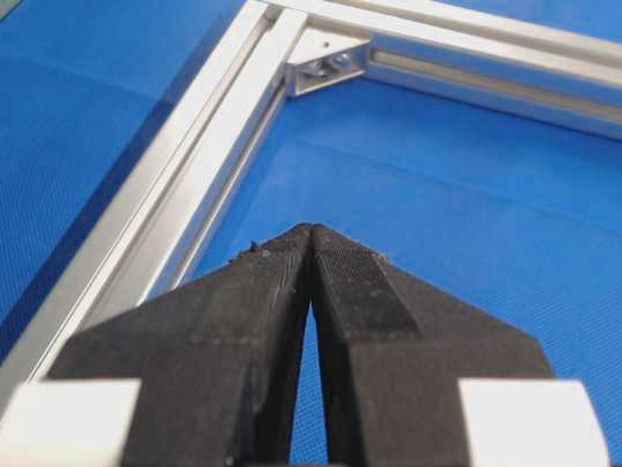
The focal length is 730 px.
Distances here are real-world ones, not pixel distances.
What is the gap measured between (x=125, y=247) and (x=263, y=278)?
0.13 m

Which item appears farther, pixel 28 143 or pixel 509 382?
pixel 28 143

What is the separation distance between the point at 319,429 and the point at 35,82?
192 millimetres

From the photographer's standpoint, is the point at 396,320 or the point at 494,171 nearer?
the point at 396,320

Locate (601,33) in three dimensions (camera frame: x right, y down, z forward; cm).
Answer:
(13.7, -9.4, 34.3)

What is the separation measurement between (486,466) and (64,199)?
23.0 cm

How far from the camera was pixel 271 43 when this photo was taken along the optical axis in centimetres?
29.1

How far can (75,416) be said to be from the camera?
64 millimetres

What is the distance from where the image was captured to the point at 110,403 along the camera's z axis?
65mm

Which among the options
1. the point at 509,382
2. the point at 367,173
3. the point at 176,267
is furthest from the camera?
the point at 367,173

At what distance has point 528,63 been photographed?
287 mm

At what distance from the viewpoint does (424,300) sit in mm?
92

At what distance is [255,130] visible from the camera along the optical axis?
0.28 meters

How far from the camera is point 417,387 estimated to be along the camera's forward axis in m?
0.07

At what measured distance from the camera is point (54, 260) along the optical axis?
246 millimetres

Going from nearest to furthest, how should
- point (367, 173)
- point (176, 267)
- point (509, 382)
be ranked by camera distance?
point (509, 382), point (176, 267), point (367, 173)

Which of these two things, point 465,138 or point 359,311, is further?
point 465,138

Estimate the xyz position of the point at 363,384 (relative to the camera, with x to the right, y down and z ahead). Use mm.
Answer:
(5, 14, 68)

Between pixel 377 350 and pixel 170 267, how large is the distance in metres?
0.16

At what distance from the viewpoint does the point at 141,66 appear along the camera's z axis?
313 millimetres

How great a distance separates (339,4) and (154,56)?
0.08 m

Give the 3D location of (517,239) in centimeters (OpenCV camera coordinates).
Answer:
(7.3, 0.2, 26.0)
